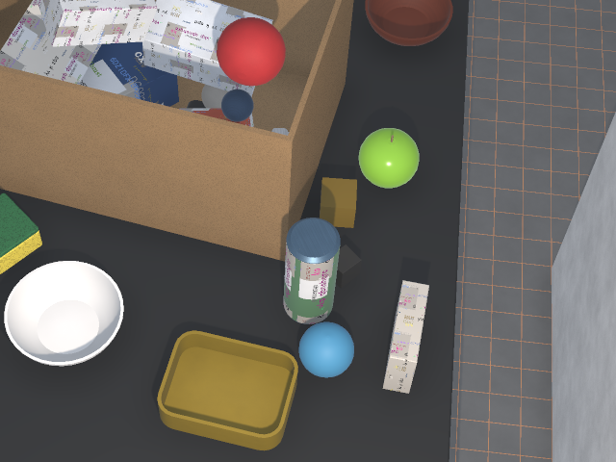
direct distance the ball at pixel 237,105–the tray at pixel 228,390 - 0.30 meters
the tray at pixel 228,390 depth - 1.25 meters
point 406,11 vs the ball at pixel 237,105 farther - point 406,11
dist point 190,311 to the box at pixel 406,337 - 0.24 meters
